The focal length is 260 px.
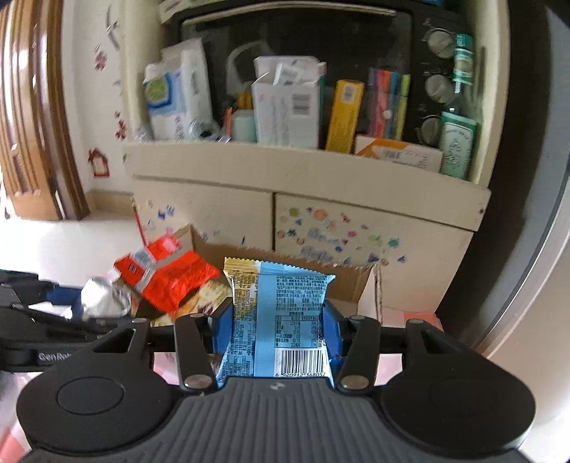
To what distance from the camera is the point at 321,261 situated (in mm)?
358

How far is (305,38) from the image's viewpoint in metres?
0.28

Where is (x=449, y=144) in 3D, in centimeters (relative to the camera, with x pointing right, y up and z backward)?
(21.0, 12.0, -25.7)

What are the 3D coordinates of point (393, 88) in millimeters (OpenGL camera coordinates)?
(150, 200, -275)

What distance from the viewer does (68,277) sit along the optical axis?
78.3cm

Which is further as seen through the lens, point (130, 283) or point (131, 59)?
point (131, 59)

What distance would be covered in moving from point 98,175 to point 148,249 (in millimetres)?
1176

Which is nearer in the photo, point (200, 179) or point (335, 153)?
point (335, 153)

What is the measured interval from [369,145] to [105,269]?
0.95 meters

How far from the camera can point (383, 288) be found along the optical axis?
13.79 inches

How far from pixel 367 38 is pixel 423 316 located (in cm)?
40.1

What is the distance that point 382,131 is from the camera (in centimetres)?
31.0

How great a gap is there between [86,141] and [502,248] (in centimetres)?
156.9

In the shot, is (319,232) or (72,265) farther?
(72,265)

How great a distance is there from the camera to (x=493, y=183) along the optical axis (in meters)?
0.30

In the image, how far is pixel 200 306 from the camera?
0.27 metres

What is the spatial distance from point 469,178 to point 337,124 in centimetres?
18.5

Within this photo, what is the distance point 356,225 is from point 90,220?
1.35 meters

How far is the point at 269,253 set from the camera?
0.37 m

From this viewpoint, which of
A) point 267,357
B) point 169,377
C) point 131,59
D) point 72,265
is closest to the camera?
point 267,357

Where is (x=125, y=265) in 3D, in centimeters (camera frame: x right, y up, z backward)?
(-17.2, -2.5, -26.7)

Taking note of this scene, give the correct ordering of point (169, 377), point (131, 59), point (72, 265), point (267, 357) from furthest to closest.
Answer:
1. point (72, 265)
2. point (131, 59)
3. point (169, 377)
4. point (267, 357)

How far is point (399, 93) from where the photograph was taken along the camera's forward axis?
0.28m
